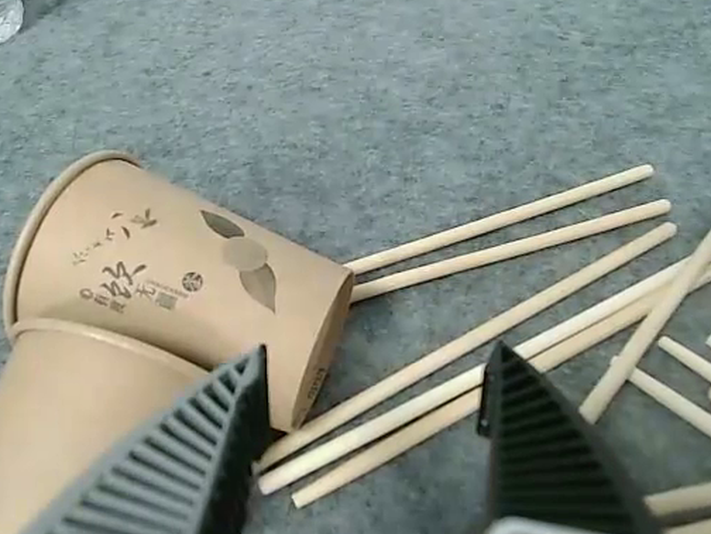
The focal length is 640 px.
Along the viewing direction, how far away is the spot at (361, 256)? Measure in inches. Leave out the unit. 9.7
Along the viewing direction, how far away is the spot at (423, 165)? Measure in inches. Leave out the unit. 10.8
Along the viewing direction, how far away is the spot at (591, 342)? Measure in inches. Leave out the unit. 8.4
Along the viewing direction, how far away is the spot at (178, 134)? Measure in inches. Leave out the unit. 12.0
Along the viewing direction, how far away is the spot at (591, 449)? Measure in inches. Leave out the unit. 3.8
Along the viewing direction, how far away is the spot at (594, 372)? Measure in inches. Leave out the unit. 8.2
